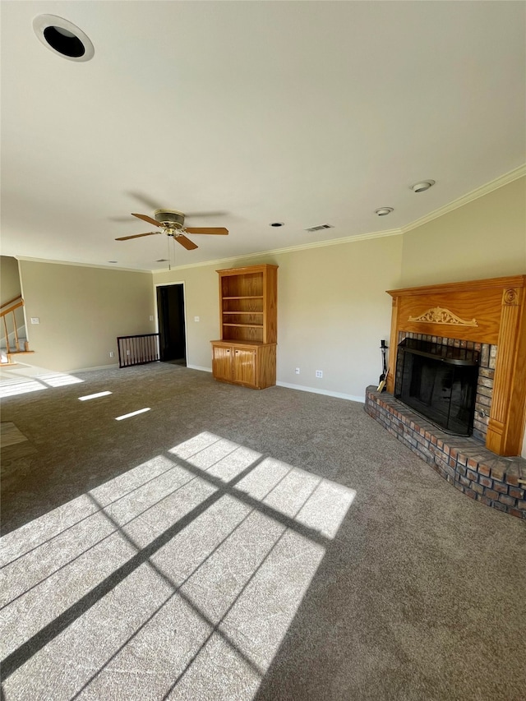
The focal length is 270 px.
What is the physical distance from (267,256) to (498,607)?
492 centimetres

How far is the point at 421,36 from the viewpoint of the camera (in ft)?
3.63

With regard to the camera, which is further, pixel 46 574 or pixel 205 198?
pixel 205 198

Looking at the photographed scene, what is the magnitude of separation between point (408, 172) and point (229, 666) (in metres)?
3.23

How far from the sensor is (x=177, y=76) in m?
1.27

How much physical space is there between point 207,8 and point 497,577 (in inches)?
116

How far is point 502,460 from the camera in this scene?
204 cm

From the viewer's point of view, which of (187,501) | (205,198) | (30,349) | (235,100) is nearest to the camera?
(235,100)

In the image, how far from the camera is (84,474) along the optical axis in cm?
239

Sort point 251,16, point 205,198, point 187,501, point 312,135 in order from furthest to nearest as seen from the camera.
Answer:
point 205,198 > point 187,501 > point 312,135 > point 251,16

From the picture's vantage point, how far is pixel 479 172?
7.05 feet

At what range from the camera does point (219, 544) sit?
167 centimetres

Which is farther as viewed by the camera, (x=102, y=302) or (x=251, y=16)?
(x=102, y=302)

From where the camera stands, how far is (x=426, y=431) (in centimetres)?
253

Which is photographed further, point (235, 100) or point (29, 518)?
point (29, 518)

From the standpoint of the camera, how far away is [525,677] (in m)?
1.06

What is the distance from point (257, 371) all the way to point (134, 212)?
118 inches

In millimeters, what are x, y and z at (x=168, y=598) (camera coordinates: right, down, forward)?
(-480, 1267, 1357)

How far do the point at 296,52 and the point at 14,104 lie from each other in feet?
4.99

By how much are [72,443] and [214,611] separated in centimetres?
250

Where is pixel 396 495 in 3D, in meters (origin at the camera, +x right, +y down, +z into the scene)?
(1.06, 1.14, 2.10)

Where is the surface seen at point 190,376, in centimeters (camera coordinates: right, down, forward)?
(-162, 59, 593)

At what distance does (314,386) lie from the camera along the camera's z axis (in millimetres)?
4707
